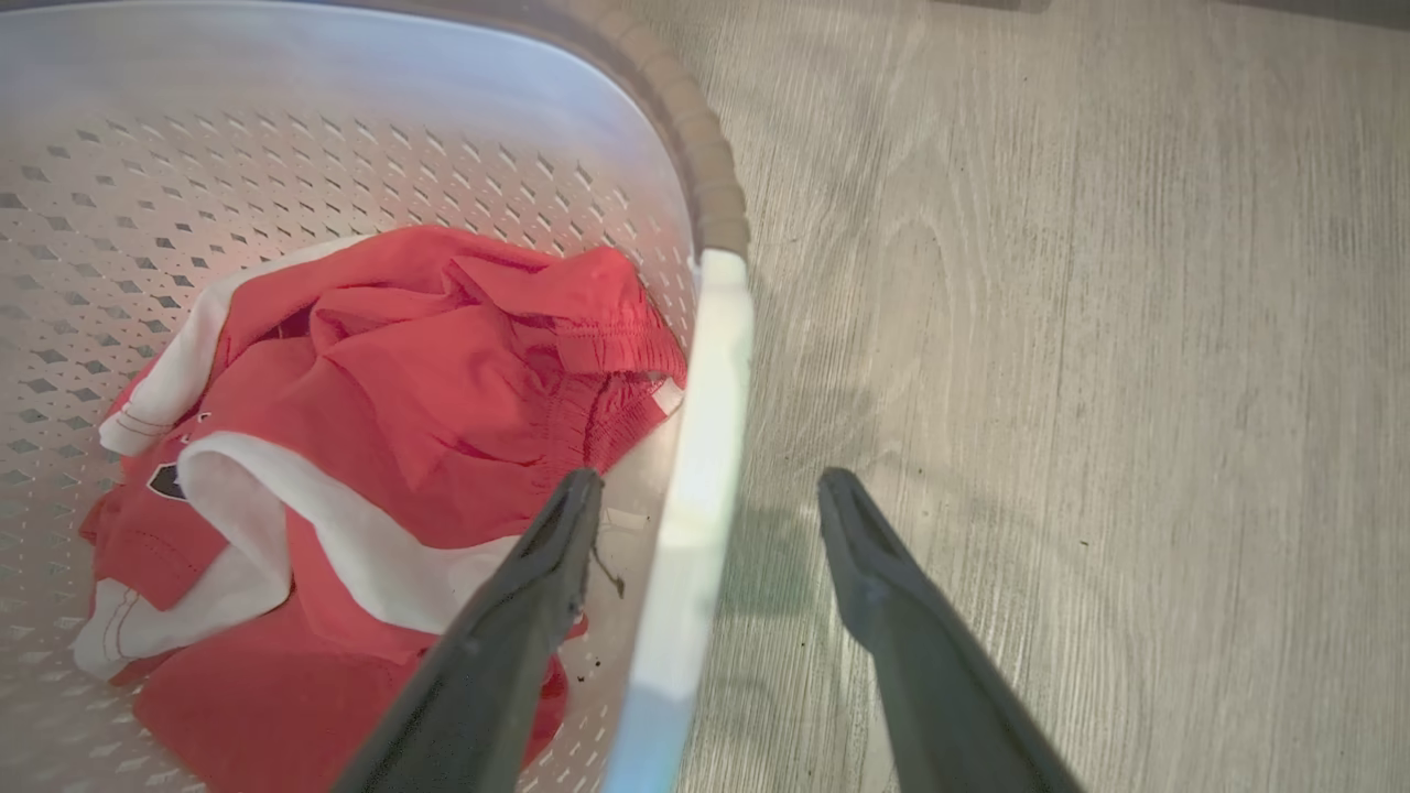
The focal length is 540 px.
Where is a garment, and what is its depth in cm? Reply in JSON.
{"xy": [389, 381], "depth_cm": 17.0}
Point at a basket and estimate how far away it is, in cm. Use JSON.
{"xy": [232, 130], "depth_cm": 15.5}
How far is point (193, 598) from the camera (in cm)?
17.5
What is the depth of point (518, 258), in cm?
18.0
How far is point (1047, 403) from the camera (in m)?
0.233
